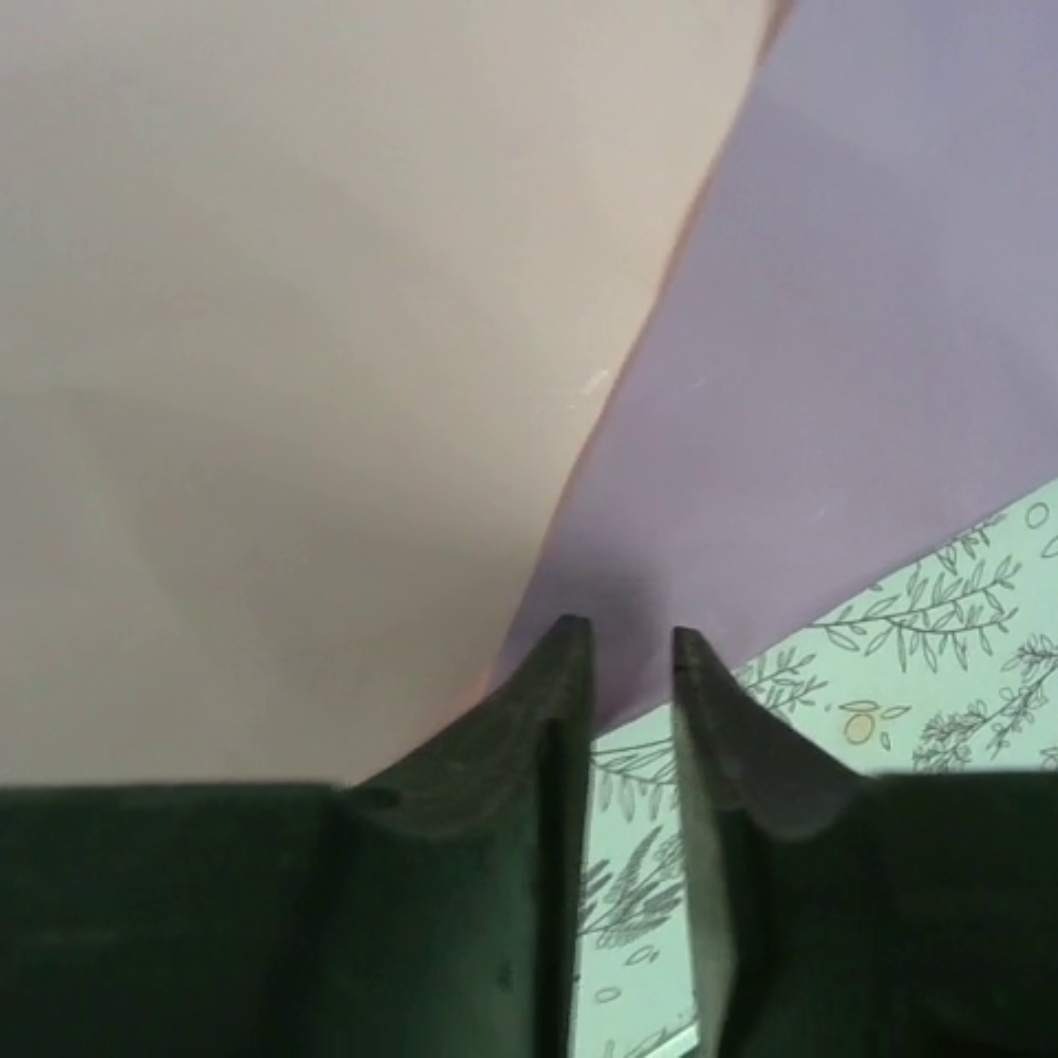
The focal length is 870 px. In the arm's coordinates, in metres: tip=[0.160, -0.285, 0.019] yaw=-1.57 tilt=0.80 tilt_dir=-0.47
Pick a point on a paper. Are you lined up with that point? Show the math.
Paper: at (999, 225)
Where the gripper would land if lowered straight down: (609, 626)
Offset right in the image ~ 0.083 m
Offset up in the image ~ 0.075 m
Image right, in the arm's axes = (cos(yaw), sin(yaw)) = (cos(-1.57), sin(-1.57)) = (0.001, -1.000)
Image up, in the arm's axes = (-sin(yaw), cos(yaw)) = (1.000, 0.001)
Move = offset right * image right + offset up * image up = 0.083 * (0.001, -1.000) + 0.075 * (1.000, 0.001) = (0.075, -0.083) m
New position = tip + move = (0.160, -0.285) + (0.075, -0.083) = (0.235, -0.368) m
Length of the move = sqrt(0.075**2 + (-0.083)**2) = 0.112 m
Lined up (within 0.02 m)? 0.112 >= 0.02, so no
